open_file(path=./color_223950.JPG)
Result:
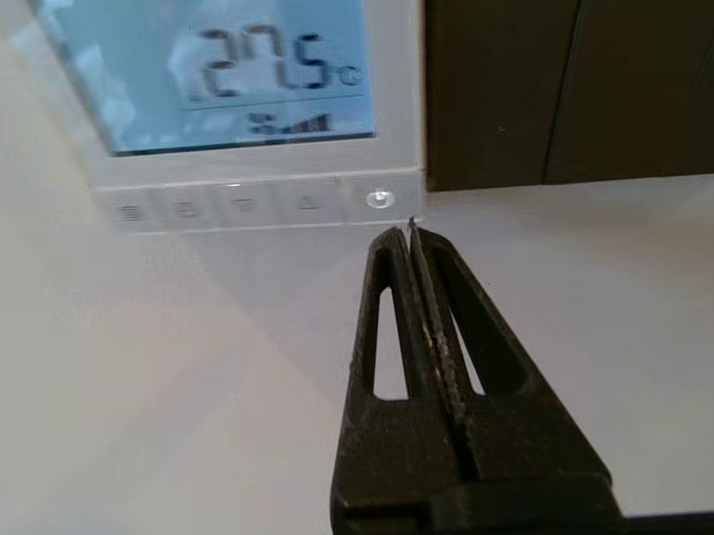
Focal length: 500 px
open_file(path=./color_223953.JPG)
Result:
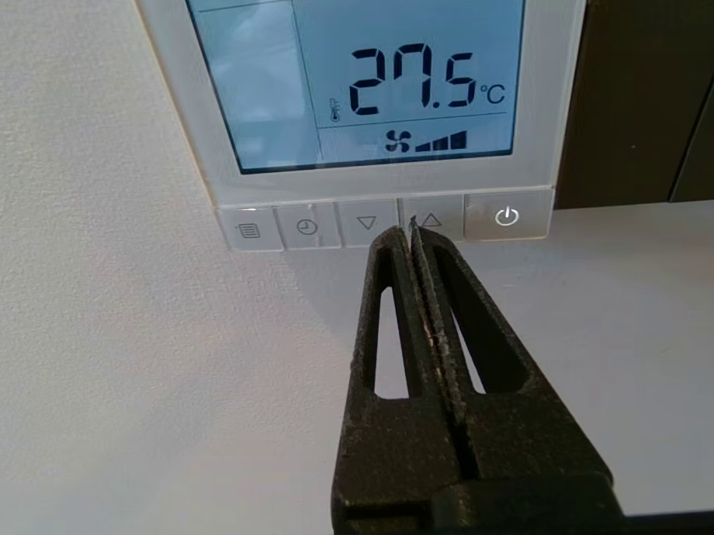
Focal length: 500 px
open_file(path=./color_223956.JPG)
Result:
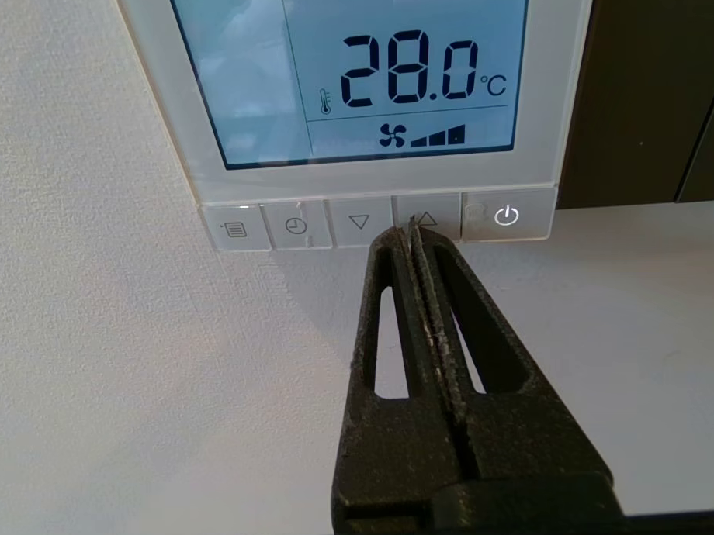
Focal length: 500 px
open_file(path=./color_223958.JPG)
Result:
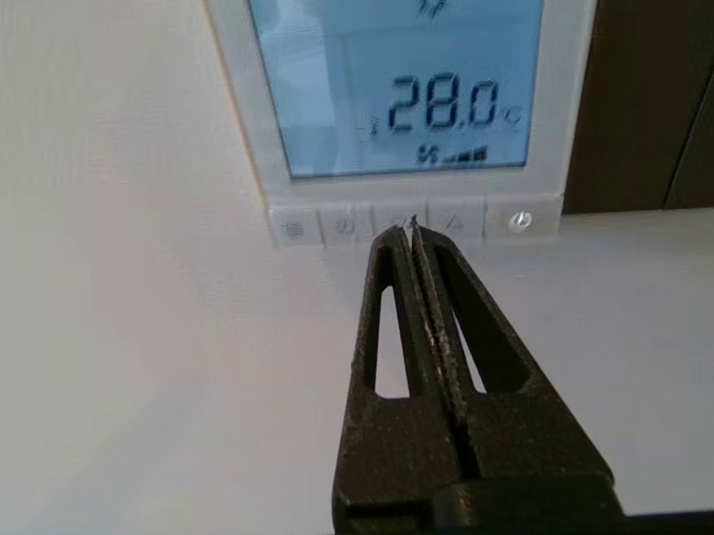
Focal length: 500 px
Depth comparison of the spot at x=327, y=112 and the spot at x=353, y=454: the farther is the spot at x=327, y=112.
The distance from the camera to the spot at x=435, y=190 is 14 centimeters.
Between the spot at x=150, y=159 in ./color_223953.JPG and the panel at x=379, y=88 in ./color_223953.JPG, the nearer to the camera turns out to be the panel at x=379, y=88 in ./color_223953.JPG.
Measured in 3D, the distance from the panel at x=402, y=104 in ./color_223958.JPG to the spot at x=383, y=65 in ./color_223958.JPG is 1 centimeter.
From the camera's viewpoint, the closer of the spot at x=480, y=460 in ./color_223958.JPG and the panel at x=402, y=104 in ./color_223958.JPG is the spot at x=480, y=460 in ./color_223958.JPG.
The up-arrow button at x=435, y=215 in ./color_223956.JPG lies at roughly 12 centimeters from the camera.
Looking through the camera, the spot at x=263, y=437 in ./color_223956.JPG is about 22 centimeters away.
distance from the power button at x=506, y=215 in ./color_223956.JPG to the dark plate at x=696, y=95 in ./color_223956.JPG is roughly 4 centimeters
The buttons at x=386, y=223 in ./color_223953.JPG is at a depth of 13 centimeters.
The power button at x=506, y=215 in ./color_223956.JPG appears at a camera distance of 11 centimeters.
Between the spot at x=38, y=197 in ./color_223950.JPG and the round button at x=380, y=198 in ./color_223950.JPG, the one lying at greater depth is the spot at x=38, y=197 in ./color_223950.JPG.
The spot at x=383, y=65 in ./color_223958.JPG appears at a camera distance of 12 centimeters.
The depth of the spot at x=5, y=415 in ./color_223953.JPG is 23 centimeters.
